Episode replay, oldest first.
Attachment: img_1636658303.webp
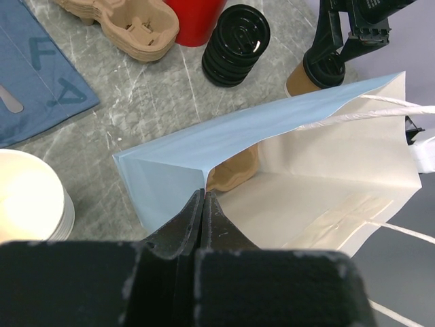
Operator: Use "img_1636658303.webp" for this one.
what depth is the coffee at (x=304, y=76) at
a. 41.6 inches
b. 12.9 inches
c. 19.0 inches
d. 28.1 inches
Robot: c
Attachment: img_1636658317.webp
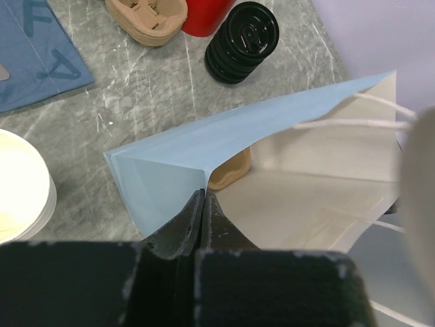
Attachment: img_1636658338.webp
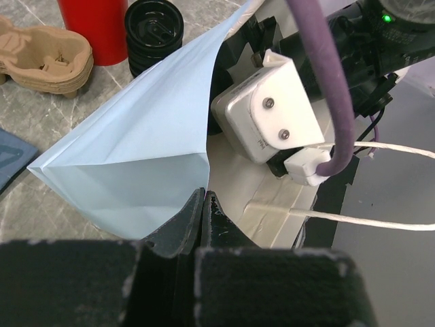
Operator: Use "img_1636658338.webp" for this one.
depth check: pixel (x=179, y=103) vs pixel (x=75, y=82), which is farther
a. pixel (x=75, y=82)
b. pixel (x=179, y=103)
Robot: a
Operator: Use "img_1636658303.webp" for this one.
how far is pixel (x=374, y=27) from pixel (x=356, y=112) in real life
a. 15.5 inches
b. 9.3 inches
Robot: b
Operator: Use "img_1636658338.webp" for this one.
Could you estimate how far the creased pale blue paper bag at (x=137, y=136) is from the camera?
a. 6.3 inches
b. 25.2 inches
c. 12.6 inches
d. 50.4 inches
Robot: a
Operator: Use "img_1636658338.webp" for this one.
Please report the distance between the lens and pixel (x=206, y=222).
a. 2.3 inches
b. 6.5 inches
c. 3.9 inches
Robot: c
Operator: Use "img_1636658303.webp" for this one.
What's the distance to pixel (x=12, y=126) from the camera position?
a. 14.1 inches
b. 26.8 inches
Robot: a
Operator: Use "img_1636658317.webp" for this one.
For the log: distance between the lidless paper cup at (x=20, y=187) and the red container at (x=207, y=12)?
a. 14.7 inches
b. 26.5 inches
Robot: a
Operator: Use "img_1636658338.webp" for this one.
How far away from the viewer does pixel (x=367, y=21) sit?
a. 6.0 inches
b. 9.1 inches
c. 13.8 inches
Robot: a
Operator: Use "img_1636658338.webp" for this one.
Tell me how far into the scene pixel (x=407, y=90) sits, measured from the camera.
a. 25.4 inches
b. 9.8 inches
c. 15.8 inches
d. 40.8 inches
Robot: a
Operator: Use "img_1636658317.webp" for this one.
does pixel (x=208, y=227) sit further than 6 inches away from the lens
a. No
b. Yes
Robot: a
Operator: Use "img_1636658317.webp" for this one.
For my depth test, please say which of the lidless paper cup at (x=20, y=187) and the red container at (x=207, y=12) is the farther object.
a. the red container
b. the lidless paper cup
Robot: a
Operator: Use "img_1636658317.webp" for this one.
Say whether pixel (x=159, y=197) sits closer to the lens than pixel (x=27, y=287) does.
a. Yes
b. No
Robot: b
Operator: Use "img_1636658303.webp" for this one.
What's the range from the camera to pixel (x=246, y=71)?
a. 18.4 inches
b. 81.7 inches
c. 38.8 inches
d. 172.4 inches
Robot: a
